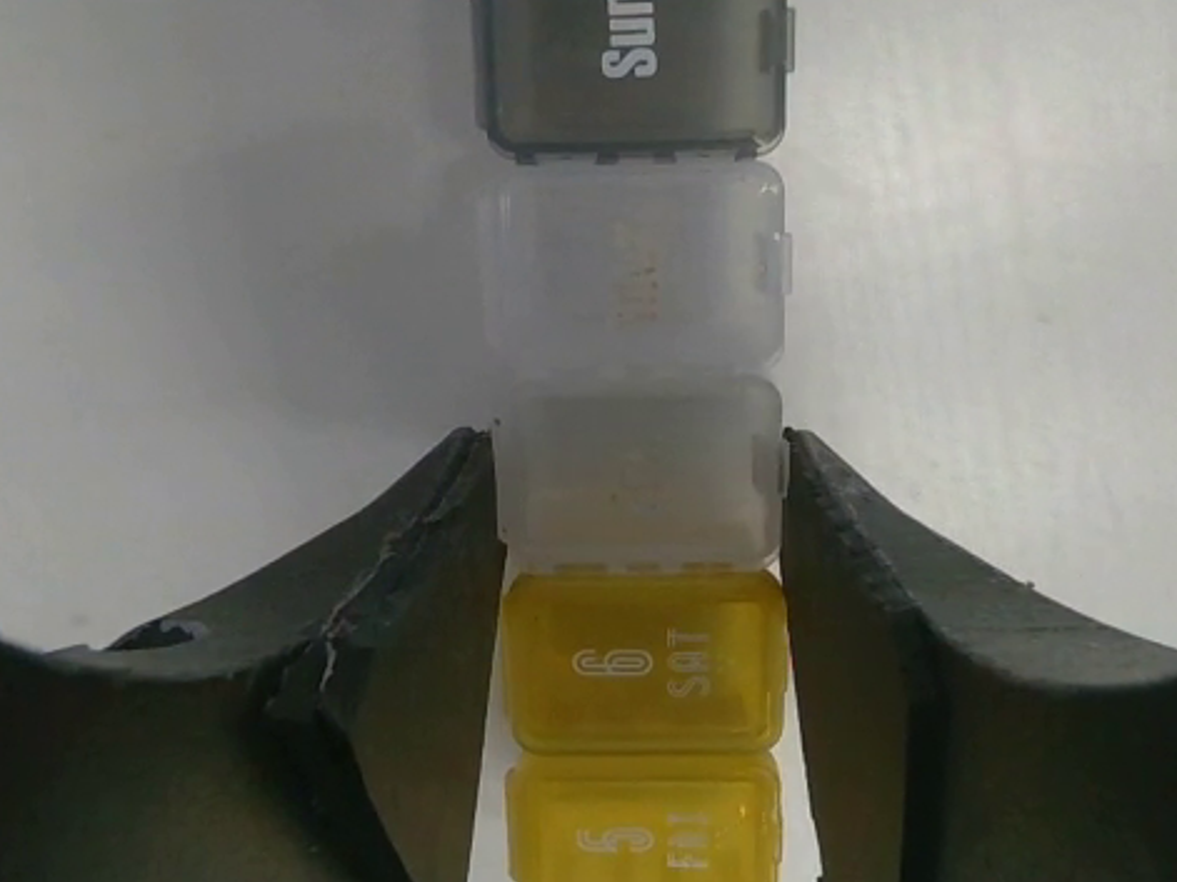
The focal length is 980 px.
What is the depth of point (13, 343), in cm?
15.1
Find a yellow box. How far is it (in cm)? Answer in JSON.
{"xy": [618, 835], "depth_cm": 14.1}
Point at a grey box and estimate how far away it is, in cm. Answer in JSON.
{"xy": [623, 41], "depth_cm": 12.3}
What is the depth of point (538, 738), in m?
0.139
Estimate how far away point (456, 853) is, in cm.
11.1
